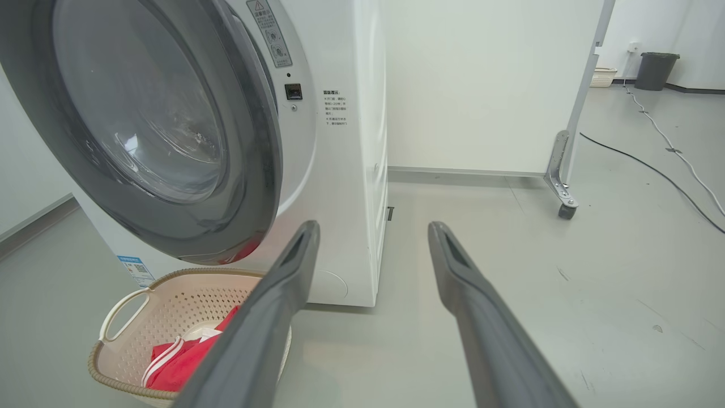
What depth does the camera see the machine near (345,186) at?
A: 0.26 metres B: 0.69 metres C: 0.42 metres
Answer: C
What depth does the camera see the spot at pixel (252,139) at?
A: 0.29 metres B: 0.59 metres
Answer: A
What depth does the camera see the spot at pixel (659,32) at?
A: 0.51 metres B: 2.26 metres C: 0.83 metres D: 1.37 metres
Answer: B
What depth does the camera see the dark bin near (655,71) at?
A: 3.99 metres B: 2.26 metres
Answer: B
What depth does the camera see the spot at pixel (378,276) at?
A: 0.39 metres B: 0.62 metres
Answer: B
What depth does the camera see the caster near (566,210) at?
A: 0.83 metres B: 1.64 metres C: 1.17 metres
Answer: A
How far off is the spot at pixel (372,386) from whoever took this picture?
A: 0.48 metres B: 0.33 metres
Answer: A
